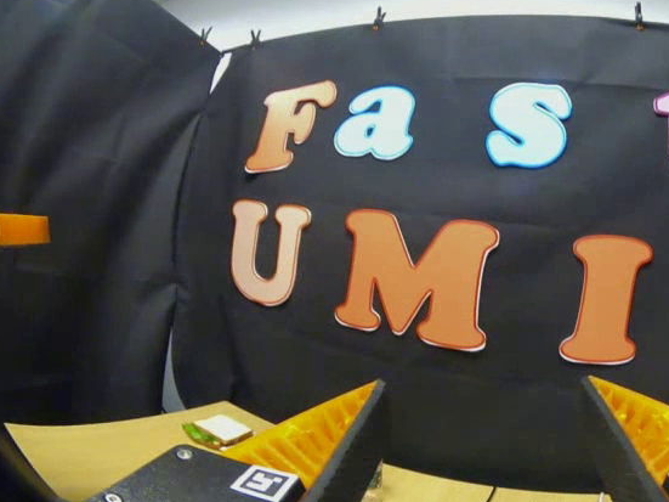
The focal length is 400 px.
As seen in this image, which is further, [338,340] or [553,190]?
[338,340]

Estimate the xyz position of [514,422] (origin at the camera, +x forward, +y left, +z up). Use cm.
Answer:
(60.1, -29.4, -37.0)

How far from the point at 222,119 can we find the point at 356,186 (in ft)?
1.680

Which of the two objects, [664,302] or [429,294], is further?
[429,294]

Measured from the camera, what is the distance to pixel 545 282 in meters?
0.576

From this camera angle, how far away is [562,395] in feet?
1.827

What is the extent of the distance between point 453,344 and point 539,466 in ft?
1.140

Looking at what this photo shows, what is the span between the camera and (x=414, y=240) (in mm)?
702

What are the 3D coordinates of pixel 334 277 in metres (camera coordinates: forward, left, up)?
(0.793, 0.002, -0.061)

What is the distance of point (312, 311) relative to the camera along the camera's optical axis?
82.1 cm

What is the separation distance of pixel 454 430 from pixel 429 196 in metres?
0.512

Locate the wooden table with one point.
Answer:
(91,451)

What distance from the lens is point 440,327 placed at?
666mm

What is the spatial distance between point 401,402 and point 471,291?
291 mm

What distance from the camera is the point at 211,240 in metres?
1.008

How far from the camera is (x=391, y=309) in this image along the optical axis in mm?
715

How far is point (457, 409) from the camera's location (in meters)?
0.649
